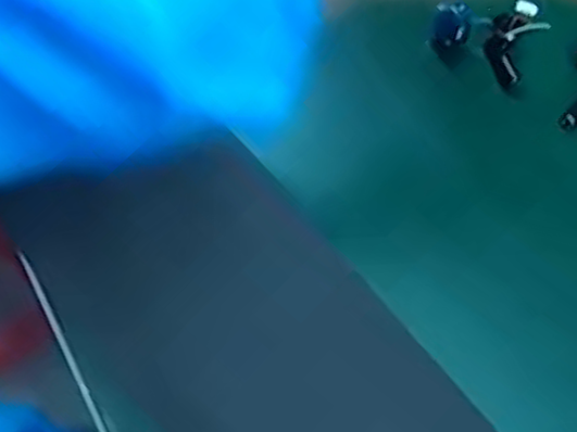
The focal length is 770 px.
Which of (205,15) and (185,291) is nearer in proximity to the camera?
(205,15)

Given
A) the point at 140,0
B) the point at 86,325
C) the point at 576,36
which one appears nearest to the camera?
the point at 140,0

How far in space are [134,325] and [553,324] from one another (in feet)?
0.579

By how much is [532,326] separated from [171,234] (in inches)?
6.39

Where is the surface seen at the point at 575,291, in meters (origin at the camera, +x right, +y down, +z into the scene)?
(0.122, 0.032, 0.328)

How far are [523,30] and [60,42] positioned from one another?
216 mm

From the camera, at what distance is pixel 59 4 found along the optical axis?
0.148 meters

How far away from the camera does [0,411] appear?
413mm

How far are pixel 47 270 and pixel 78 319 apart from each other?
0.020 m

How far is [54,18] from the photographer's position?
15.1 centimetres

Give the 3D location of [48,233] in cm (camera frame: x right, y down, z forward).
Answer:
(-8.1, 0.6, 26.2)

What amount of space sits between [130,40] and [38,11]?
0.060 feet

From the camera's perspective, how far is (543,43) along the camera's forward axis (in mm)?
321

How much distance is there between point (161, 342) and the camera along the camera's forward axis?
272 mm

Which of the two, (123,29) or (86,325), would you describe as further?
(86,325)

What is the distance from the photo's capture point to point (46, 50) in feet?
0.521

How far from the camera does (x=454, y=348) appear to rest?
1.128ft

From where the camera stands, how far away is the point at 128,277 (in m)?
0.272

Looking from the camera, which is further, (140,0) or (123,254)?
(123,254)

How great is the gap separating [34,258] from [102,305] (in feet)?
0.092

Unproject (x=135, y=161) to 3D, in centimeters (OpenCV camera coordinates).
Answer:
(-3.9, -1.4, 19.8)

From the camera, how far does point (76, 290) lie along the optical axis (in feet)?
0.873

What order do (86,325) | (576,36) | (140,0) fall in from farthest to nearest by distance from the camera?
1. (576,36)
2. (86,325)
3. (140,0)
